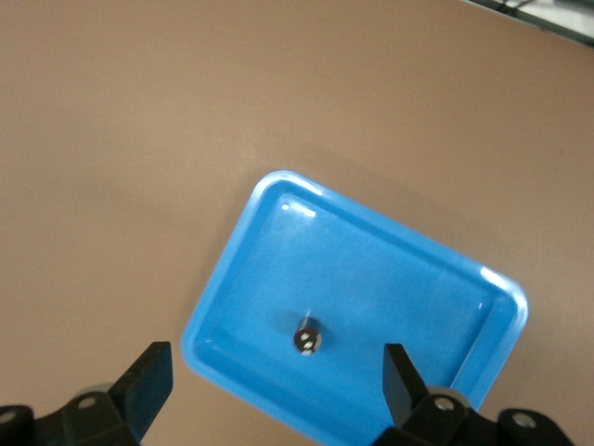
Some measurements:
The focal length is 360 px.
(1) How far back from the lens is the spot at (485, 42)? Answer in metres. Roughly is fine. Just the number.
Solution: 0.41
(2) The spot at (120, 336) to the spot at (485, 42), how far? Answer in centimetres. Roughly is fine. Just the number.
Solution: 57
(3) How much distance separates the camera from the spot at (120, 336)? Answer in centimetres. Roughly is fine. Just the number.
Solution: 46
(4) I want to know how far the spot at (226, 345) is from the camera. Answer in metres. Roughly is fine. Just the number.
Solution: 0.45
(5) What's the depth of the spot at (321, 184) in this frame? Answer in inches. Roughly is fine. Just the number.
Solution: 17
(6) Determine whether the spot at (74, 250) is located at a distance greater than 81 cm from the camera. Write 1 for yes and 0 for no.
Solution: 0
